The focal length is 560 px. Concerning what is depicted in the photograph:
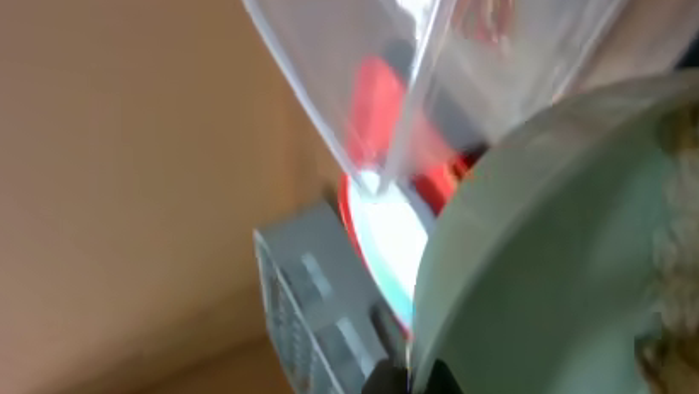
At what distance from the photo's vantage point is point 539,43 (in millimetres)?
256

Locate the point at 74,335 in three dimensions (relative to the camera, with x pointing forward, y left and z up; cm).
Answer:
(105.7, 49.0, -24.7)

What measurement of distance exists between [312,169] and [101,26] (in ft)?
0.981

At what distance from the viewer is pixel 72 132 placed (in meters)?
0.673

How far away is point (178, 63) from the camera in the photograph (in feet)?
2.172

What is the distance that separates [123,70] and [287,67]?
0.368 m

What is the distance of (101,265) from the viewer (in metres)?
0.915

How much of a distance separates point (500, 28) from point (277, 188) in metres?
0.767

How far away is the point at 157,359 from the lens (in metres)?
1.240

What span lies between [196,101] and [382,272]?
12.89 inches

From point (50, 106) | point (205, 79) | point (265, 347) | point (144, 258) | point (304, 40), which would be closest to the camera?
point (304, 40)

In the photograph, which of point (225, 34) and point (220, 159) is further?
point (220, 159)

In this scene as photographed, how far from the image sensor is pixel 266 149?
2.892 feet

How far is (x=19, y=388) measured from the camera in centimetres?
112.4

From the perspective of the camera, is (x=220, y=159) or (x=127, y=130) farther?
(x=220, y=159)

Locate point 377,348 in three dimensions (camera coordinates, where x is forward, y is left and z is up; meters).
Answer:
(0.663, -0.035, -0.180)

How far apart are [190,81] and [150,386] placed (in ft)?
2.651

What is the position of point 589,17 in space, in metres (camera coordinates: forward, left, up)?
(0.241, -0.110, 0.082)

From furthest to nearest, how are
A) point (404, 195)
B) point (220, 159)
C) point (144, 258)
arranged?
point (144, 258), point (220, 159), point (404, 195)

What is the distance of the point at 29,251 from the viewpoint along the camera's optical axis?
2.668 feet

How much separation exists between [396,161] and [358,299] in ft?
1.504

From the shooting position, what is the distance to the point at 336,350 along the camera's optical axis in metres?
0.666

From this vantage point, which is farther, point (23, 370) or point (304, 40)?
point (23, 370)
